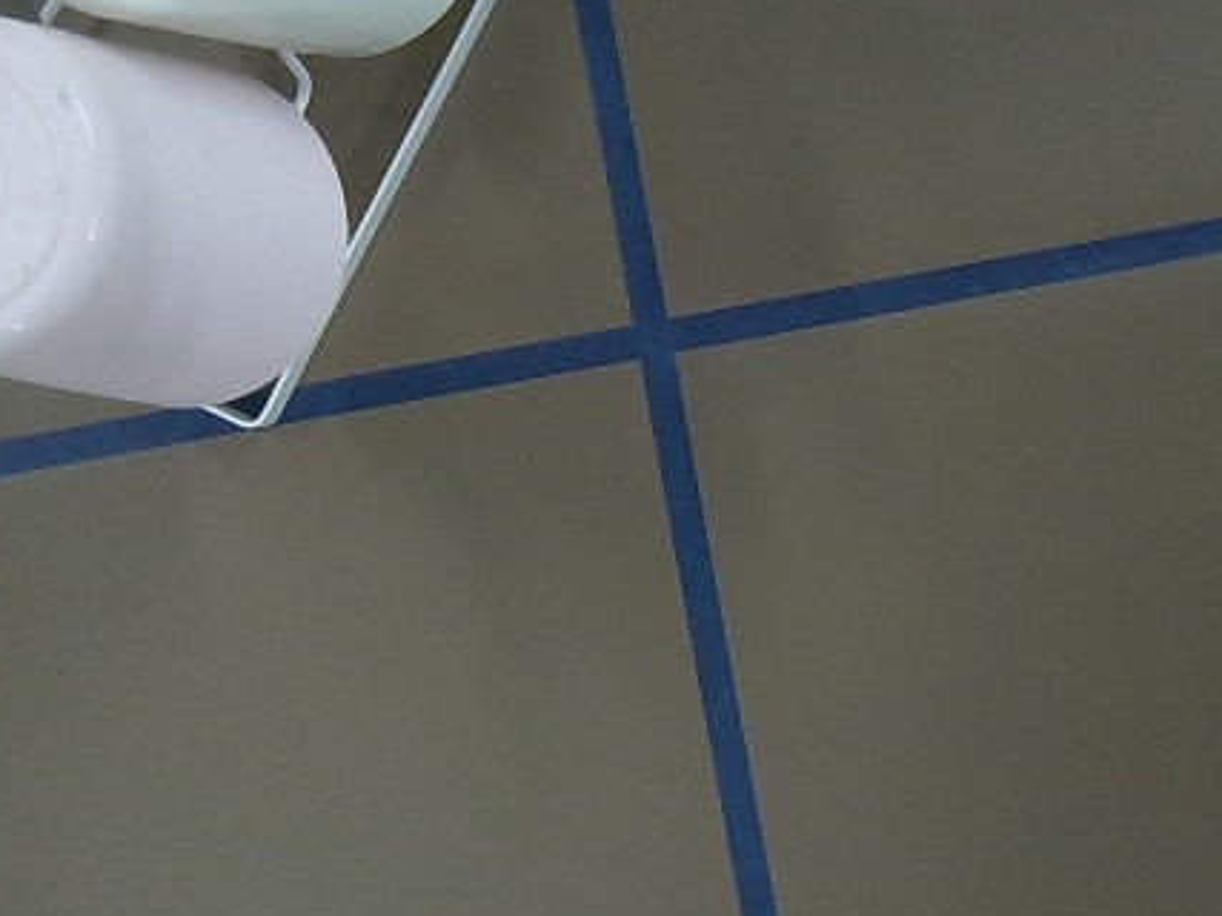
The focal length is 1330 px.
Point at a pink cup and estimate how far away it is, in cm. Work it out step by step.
Pixel: (58, 207)
Edge pixels: (35, 383), (107, 44)
Apparent size = √((107 - 35)² + (383 - 44)²) = 347 px
True size ≈ 6.0 cm
Depth = focal length × true size / apparent size = 1330 × 6.0 / 347 = 23.0 cm
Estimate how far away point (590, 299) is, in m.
0.378
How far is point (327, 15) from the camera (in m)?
0.262
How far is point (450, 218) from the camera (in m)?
0.378
